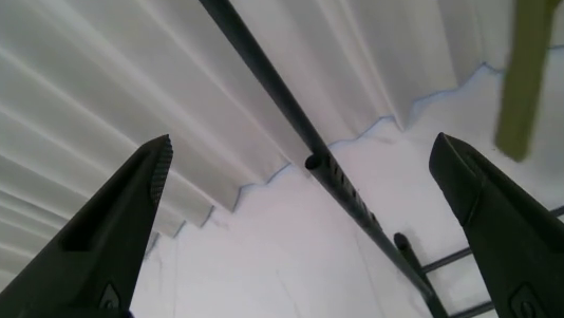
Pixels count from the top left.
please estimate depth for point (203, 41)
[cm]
95.6 cm
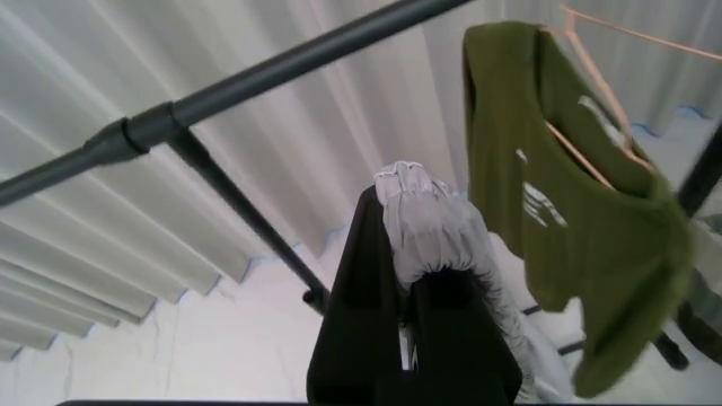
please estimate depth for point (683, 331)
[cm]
100.2 cm
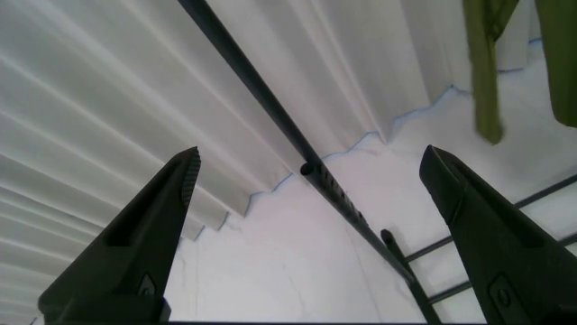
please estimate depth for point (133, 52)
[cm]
89.4 cm
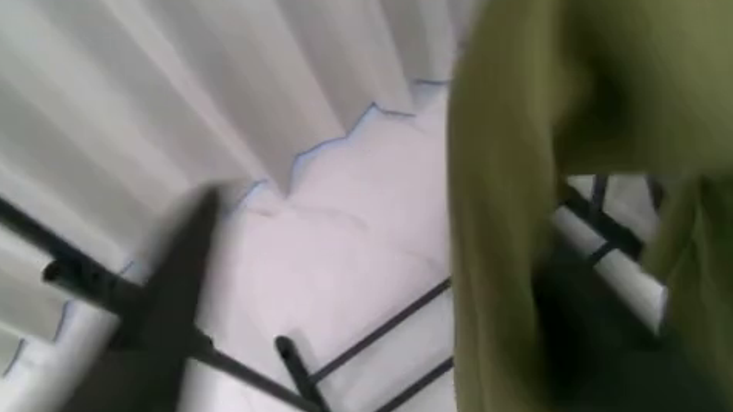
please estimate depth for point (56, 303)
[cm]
131.8 cm
